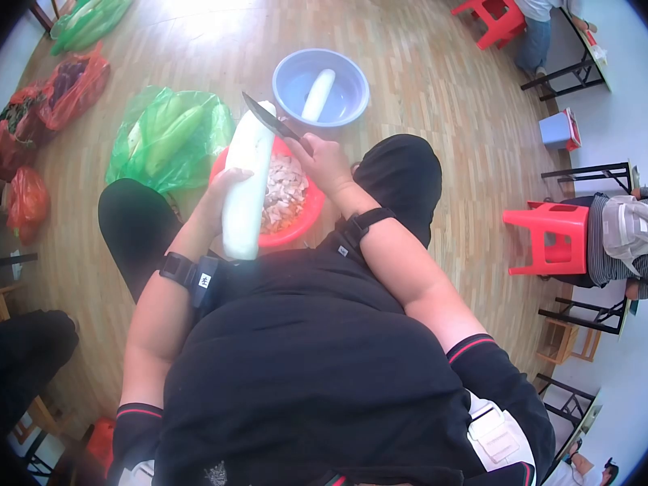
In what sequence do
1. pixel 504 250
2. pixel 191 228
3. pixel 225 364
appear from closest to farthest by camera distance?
1. pixel 225 364
2. pixel 191 228
3. pixel 504 250

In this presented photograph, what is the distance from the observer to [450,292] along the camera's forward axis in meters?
0.29

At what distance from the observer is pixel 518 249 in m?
1.07

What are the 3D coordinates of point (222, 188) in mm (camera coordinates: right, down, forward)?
(-135, -73, 309)

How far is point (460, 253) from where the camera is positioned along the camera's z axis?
94.8 cm

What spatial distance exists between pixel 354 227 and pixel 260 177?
0.500 feet

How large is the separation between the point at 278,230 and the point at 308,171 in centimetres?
37.0

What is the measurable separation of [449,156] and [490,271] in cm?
59.1

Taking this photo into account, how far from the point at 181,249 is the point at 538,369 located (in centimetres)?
252.6

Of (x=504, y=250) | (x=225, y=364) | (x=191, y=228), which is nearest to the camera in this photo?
(x=225, y=364)

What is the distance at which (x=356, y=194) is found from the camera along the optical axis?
0.37 metres

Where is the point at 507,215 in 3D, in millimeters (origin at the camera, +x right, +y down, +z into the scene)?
(936, -138, 1021)

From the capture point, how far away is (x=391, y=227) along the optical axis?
13.42 inches

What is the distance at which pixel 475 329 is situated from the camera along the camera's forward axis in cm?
22.9

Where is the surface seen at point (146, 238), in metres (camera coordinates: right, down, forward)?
(-0.310, -0.007, 0.355)

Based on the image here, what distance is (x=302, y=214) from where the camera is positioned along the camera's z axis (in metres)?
0.74

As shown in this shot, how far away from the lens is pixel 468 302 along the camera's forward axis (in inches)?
39.19

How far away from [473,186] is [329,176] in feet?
2.90

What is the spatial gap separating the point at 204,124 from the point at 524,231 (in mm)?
1589

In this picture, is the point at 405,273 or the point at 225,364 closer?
the point at 225,364

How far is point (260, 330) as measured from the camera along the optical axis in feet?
0.68

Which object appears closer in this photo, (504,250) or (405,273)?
(405,273)
